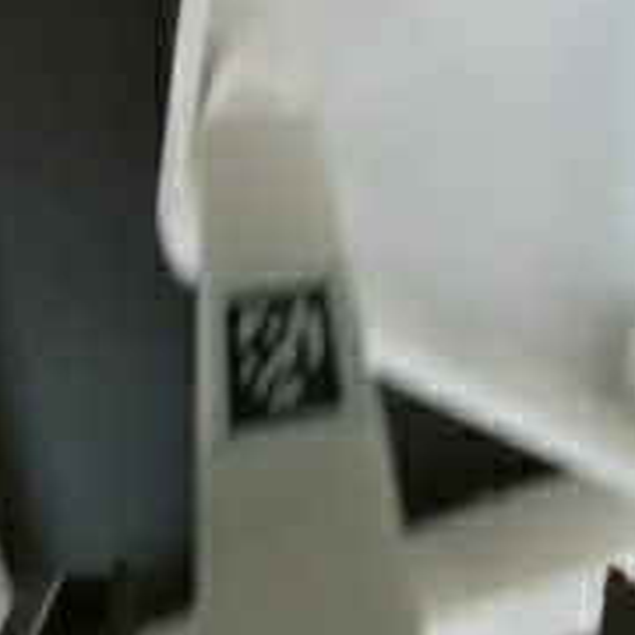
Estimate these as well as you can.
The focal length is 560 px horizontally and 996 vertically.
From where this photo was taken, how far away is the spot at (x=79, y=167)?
191 mm

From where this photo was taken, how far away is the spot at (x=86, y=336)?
209 mm

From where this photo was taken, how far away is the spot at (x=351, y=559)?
83 mm

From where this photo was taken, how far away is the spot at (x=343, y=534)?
84 mm

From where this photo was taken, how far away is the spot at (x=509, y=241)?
202 mm

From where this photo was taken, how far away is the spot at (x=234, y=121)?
145 mm

